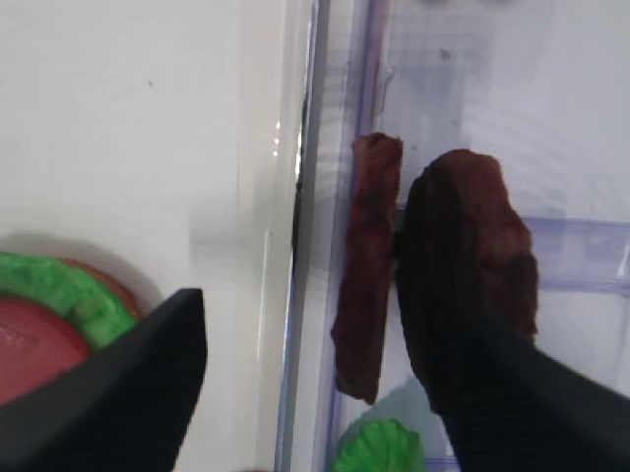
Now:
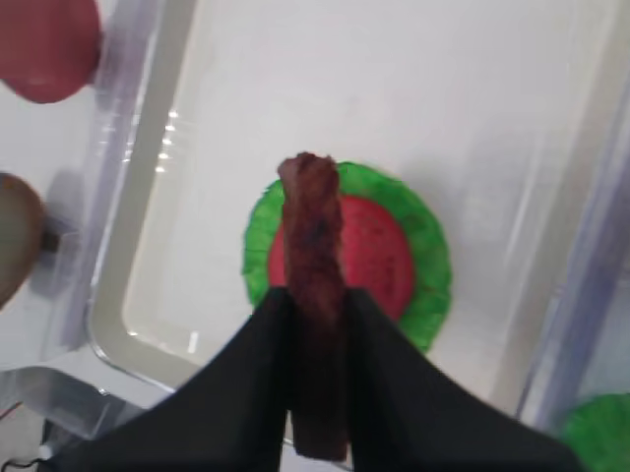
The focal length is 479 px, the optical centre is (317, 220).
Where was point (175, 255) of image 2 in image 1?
out of view
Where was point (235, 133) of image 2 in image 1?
out of view
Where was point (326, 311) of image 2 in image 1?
moved
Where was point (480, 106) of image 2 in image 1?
[141, 123]
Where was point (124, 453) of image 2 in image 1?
on the gripper
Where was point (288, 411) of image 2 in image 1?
on the gripper
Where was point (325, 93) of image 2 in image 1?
out of view
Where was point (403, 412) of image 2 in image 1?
on the gripper
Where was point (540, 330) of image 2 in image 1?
[298, 369]
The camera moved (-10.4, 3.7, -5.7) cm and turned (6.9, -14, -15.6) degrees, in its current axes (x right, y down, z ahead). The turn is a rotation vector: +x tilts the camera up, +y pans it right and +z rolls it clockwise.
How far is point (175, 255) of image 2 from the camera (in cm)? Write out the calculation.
In image 1: out of view, so can't triangulate
Depth by eye ≈ 31.6 cm
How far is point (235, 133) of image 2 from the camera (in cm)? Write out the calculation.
In image 1: out of view, so can't triangulate
Depth by eye ≈ 30.0 cm
